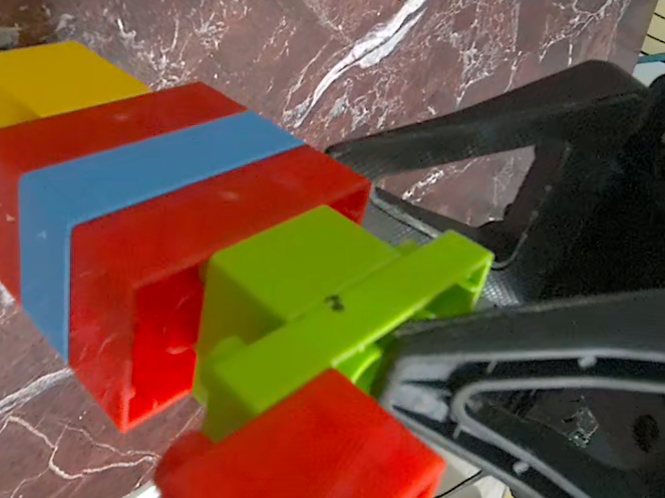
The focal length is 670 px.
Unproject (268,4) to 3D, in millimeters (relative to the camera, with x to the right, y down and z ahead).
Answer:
(-24, -85, 243)

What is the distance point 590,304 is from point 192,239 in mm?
69

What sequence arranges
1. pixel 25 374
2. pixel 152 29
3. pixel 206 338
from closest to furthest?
pixel 206 338 → pixel 152 29 → pixel 25 374

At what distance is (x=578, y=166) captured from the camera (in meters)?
0.181

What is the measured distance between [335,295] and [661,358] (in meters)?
0.052

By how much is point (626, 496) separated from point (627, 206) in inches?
2.85

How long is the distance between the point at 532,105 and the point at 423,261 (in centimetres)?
6.2

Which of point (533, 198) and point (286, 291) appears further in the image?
point (533, 198)

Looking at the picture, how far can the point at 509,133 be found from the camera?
0.169m

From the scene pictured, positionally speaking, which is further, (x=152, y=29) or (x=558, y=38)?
(x=558, y=38)

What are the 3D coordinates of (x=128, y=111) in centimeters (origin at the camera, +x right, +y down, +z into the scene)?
(-4.7, -2.9, 14.7)

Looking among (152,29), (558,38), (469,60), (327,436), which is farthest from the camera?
(558,38)

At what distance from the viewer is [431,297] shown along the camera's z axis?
124mm

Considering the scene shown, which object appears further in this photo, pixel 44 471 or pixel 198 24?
pixel 44 471

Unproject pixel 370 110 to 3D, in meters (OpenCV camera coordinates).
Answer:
(0.016, -0.063, 0.329)

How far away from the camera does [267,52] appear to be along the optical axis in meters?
0.254

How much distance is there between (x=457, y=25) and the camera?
35.5 cm

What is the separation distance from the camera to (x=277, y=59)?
0.260m

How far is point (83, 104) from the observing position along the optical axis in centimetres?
15.0

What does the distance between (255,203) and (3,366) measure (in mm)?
143

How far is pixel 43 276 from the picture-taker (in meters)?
0.126

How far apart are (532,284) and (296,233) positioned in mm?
95

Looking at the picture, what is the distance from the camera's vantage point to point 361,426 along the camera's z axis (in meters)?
0.099
